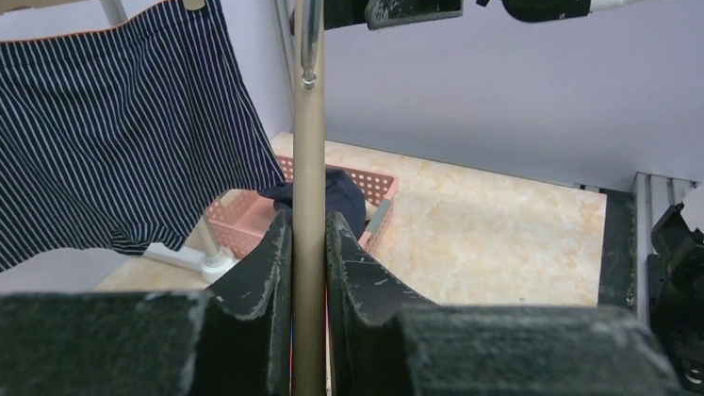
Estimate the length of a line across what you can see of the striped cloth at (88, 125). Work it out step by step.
Real size: about 24.4 cm
Opposite edges: (71, 35), (111, 249)
Apparent size = sqrt((111 - 71)^2 + (249 - 35)^2) = 218 px
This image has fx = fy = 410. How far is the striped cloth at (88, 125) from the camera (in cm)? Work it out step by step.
Depth = focal length * real size / apparent size = 410 * 24.4 / 218 = 45.9 cm
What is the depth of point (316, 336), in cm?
11.5
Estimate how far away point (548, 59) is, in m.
0.705
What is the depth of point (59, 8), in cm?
57.0
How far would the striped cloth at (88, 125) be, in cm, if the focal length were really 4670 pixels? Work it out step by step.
Depth = focal length * real size / apparent size = 4670 * 24.4 / 218 = 522.7 cm
